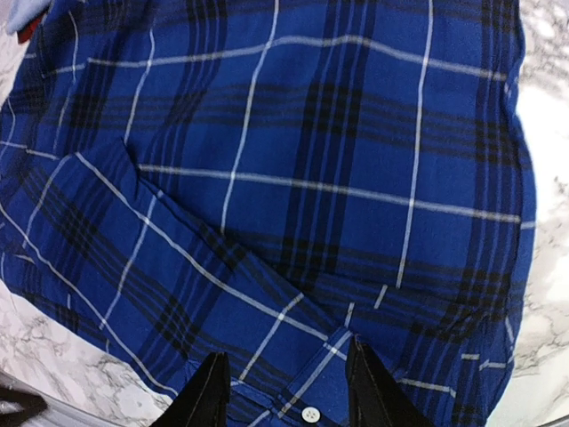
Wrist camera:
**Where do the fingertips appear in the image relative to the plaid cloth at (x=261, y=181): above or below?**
below

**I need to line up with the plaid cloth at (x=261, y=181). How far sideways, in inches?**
0.4 in left

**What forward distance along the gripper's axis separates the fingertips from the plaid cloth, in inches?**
5.3 in

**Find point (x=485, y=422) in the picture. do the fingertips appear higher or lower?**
higher

